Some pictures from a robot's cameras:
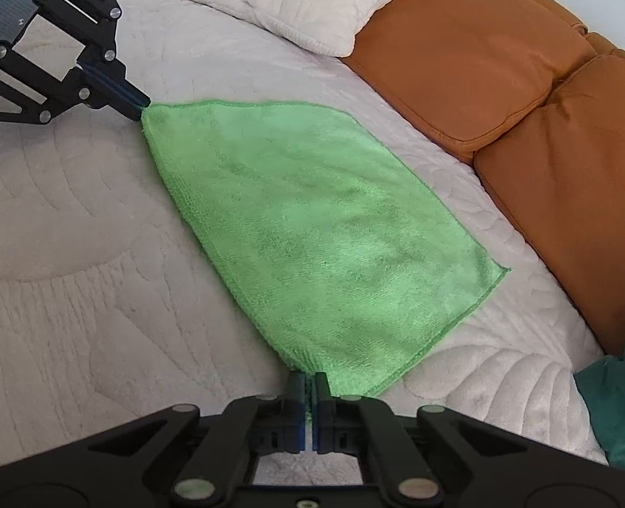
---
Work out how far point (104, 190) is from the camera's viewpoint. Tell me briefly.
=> About 183 mm.
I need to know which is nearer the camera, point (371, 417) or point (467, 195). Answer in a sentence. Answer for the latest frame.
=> Point (371, 417) is the nearer one.
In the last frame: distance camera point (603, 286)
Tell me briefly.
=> 375 mm, roughly.
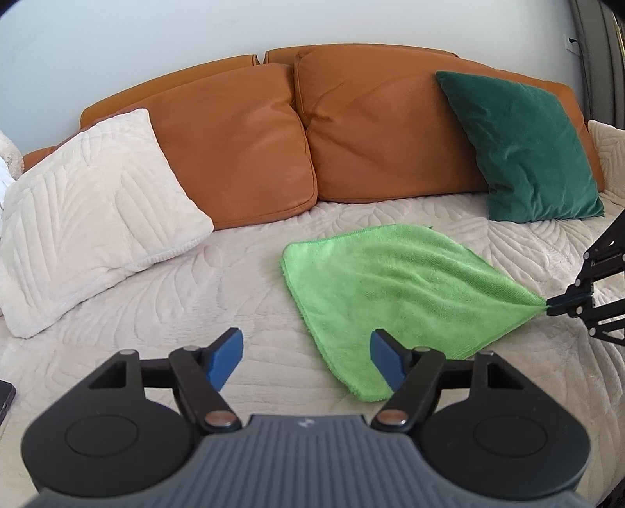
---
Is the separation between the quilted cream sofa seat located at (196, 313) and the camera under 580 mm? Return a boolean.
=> true
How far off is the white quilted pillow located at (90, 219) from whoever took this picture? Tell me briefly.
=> 333 mm, roughly.
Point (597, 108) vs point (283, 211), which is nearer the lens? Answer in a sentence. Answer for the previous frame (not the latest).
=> Point (283, 211) sits closer.
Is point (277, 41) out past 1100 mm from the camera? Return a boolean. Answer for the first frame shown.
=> false
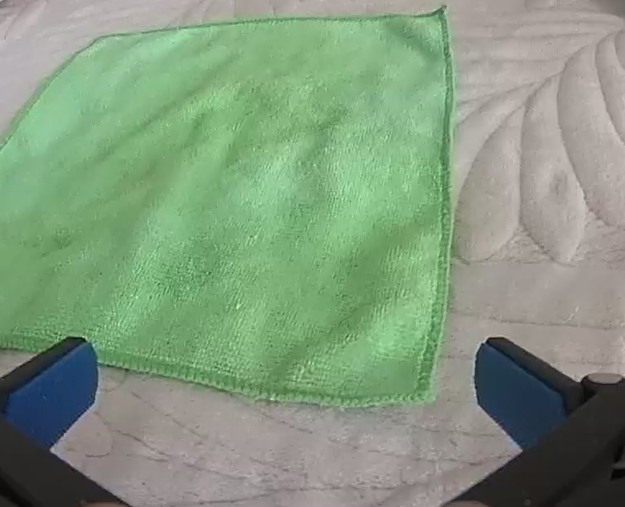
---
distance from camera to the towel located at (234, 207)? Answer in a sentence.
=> It's about 253 mm away.
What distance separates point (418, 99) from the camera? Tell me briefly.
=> About 289 mm.
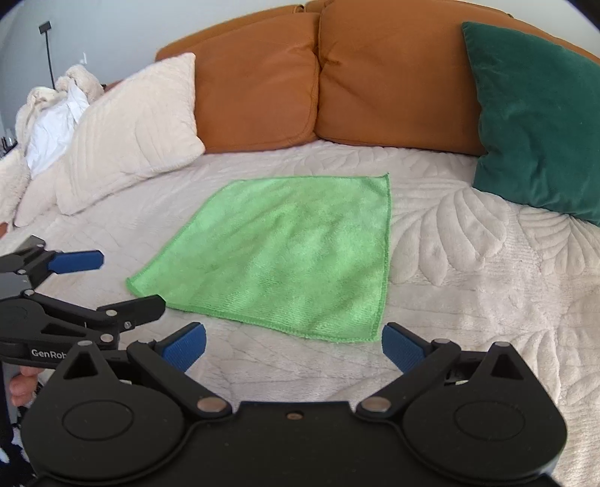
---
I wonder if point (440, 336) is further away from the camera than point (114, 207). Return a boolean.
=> false
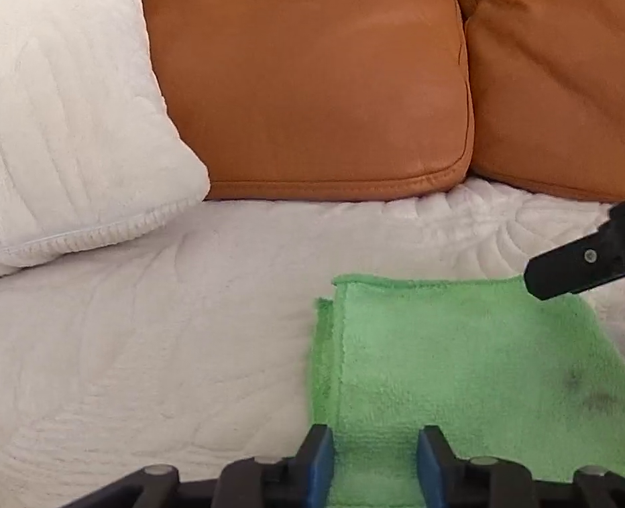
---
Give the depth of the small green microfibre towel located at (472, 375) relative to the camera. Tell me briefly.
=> About 177 mm from the camera.
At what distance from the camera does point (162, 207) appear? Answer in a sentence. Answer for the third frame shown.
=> The camera is 257 mm from point (162, 207).
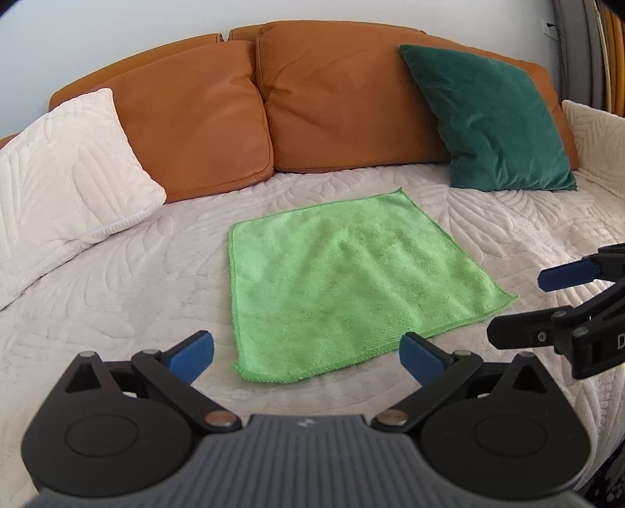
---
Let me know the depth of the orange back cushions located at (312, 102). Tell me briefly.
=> 535 mm or so.
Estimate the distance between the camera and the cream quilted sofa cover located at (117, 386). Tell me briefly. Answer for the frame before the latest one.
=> 209 mm from the camera.
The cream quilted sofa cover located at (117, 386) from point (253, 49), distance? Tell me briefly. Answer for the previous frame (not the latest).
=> Somewhere around 313 mm.
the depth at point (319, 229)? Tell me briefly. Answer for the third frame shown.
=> Around 244 mm.
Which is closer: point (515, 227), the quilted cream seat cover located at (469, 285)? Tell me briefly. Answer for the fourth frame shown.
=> The quilted cream seat cover located at (469, 285), it seems.
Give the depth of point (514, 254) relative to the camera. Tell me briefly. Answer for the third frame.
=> About 226 mm.
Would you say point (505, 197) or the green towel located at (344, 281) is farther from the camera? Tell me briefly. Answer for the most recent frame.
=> Point (505, 197), by depth.
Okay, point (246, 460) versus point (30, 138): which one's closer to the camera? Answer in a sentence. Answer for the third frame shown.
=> Point (246, 460) is closest.
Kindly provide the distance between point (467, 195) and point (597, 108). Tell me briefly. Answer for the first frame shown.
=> Around 291 mm, point to point.
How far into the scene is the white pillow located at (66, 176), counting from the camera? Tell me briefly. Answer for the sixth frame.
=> Roughly 307 mm.
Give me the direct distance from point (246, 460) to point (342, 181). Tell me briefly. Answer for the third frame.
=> Somewhere around 127 mm.
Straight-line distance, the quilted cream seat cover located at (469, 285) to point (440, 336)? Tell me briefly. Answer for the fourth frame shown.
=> roughly 62 mm
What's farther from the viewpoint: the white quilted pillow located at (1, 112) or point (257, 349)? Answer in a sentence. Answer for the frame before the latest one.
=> The more distant is the white quilted pillow located at (1, 112).
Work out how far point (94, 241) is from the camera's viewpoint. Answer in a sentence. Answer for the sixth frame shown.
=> The camera is 354 mm from point (94, 241).
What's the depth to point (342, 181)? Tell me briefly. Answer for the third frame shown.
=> About 258 mm.
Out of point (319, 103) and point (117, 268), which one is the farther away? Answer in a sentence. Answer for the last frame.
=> I'd go with point (319, 103).
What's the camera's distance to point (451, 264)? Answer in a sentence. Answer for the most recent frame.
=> The camera is 276 mm from point (451, 264).
